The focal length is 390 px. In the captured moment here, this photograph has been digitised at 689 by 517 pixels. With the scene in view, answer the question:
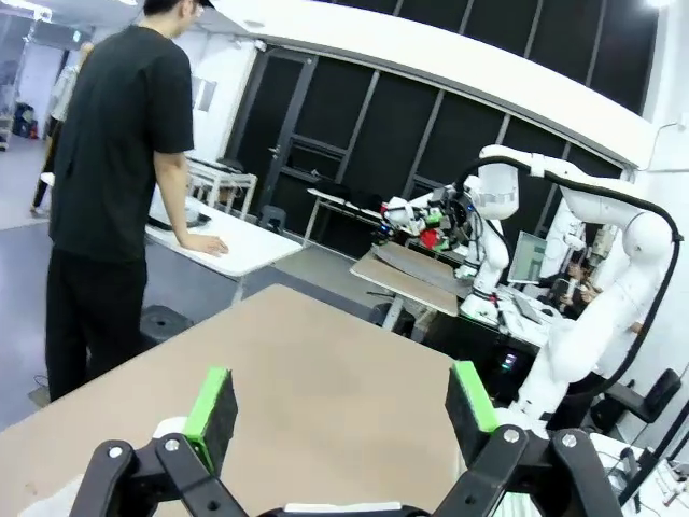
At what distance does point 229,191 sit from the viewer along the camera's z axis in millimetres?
4250

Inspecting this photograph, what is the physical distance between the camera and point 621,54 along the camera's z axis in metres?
3.387

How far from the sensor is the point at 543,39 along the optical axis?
366.2 cm

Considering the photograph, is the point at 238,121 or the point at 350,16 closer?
the point at 350,16

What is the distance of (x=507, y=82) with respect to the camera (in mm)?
3822

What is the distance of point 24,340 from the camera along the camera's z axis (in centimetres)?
156.8

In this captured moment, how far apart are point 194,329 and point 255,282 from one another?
262.9 cm

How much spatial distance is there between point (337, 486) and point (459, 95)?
466.7 cm

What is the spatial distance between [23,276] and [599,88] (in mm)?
5940

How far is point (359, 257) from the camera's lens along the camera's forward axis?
16.107 feet

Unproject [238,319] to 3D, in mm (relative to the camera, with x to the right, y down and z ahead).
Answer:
(-248, 126, 896)

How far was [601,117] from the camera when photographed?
3567 millimetres

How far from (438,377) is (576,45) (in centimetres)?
470.7

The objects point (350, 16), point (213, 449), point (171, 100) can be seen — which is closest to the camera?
point (213, 449)

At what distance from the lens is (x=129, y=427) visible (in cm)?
46.4

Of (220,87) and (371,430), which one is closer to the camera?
(371,430)

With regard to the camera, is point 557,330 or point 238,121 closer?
point 557,330

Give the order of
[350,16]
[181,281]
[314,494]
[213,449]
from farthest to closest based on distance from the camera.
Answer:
[350,16], [181,281], [314,494], [213,449]

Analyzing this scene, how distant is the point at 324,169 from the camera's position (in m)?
4.977

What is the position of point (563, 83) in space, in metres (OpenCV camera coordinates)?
(2.537, -2.102, 3.623)

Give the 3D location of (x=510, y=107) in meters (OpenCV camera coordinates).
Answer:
(1.957, -1.854, 3.988)

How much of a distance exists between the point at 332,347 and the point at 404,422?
0.903ft

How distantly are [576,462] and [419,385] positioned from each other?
2.748 feet
